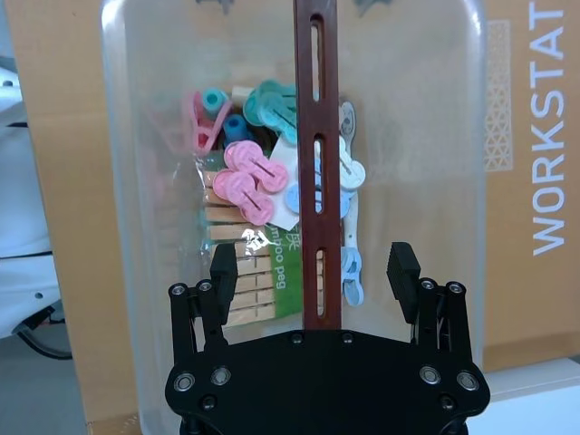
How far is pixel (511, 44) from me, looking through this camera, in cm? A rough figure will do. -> Measured from the camera, pixel (511, 44) is 35 cm away.
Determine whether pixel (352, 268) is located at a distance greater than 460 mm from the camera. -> no
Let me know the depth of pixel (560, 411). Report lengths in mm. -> The depth of pixel (560, 411) is 367 mm.
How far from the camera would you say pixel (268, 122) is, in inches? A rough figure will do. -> Pixel (268, 122) appears at a camera distance of 11 in.
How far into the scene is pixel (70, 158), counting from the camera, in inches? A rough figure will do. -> The estimated depth of pixel (70, 158) from the camera is 12 in.
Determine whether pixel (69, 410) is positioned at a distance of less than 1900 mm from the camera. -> yes
